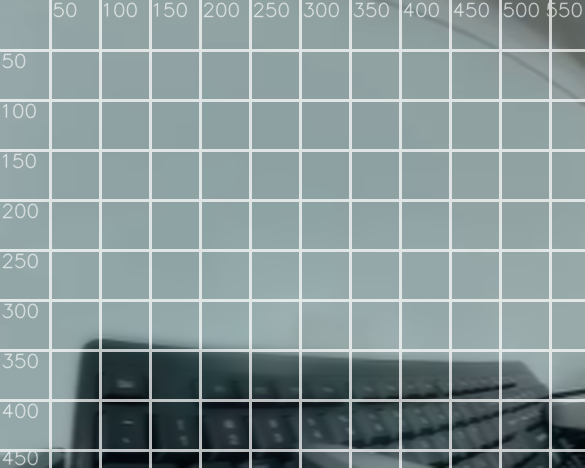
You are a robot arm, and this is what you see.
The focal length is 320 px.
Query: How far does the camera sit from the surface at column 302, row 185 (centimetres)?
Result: 69
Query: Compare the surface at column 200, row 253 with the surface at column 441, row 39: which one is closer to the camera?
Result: surface at column 200, row 253
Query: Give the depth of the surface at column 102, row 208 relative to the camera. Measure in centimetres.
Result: 56
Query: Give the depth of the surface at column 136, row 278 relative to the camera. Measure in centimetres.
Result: 53
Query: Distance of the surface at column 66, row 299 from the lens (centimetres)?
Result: 48
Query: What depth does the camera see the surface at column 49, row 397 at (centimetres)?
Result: 41
